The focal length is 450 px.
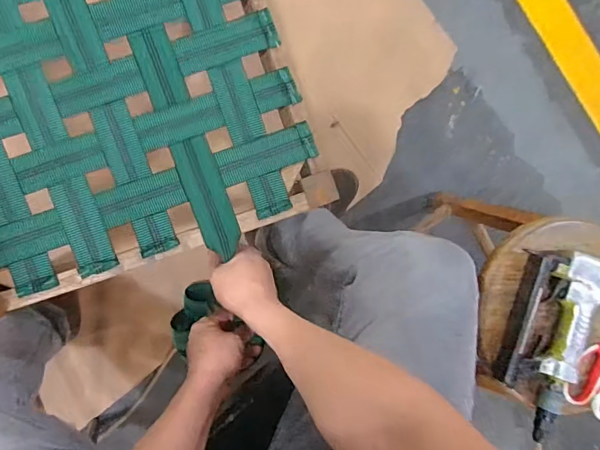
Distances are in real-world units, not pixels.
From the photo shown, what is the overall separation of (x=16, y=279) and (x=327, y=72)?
78.2 centimetres

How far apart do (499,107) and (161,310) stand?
94.1 cm

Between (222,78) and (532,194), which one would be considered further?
(532,194)

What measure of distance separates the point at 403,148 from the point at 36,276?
0.87 metres

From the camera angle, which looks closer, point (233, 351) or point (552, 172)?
point (233, 351)

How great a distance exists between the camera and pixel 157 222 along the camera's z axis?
1.772ft

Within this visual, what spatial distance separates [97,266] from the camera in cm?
52.1

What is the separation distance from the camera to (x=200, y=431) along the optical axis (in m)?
0.46

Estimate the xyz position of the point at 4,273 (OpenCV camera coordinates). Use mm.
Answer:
(-346, 57, 500)

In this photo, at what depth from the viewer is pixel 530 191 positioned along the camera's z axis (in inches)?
46.57

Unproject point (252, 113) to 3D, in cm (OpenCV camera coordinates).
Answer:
(-6.0, -13.8, 55.7)

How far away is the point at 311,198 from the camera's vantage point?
585 millimetres

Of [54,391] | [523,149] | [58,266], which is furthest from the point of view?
[523,149]

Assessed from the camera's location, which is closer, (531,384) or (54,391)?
(531,384)

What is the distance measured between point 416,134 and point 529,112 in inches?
11.07

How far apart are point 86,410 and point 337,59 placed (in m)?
0.94

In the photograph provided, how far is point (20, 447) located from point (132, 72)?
0.42 metres

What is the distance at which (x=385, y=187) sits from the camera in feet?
3.74

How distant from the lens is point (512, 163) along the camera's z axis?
116.2 centimetres

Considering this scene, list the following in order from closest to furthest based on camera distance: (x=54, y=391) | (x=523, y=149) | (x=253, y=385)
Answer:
(x=253, y=385) < (x=54, y=391) < (x=523, y=149)

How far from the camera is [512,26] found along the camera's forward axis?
3.719ft

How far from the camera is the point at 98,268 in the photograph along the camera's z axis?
0.52m

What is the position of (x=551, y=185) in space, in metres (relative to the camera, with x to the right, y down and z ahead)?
(0.611, -0.098, 1.193)
